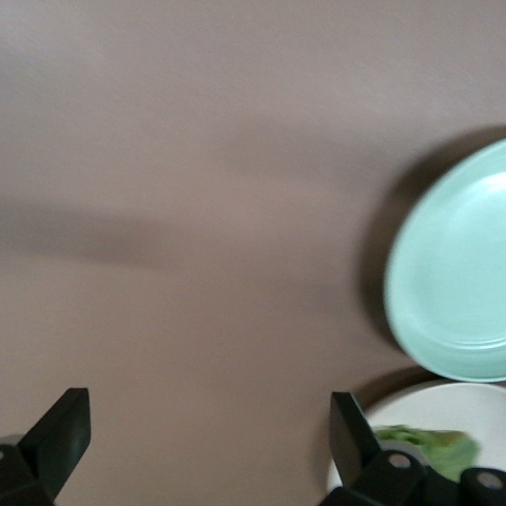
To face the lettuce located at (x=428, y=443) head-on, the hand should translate 0.186 meters to the right and 0.125 meters down.
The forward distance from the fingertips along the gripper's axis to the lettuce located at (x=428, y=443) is 0.196 meters.
